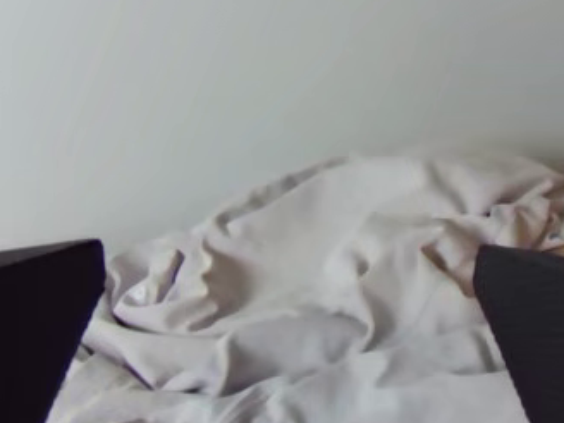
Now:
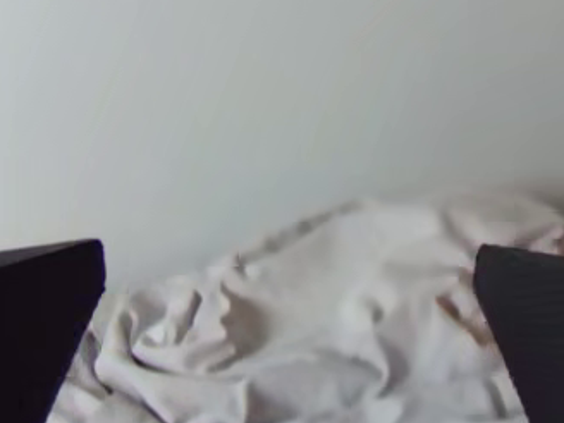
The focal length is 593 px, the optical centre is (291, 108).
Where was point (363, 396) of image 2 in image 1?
[348, 350]
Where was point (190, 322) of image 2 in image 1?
[171, 280]
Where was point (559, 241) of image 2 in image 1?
[549, 193]
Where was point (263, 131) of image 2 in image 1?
[247, 89]
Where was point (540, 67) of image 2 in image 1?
[528, 26]
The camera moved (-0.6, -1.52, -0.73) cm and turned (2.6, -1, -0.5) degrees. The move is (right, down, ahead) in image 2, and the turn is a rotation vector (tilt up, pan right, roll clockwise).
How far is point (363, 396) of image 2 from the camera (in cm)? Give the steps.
In image 1: (348, 350)
Lens distortion: too large to triangulate
Depth ≈ 30.3 cm
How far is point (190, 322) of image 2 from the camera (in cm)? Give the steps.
In image 1: (171, 280)
Lens distortion: too large to triangulate
Depth ≈ 42.7 cm
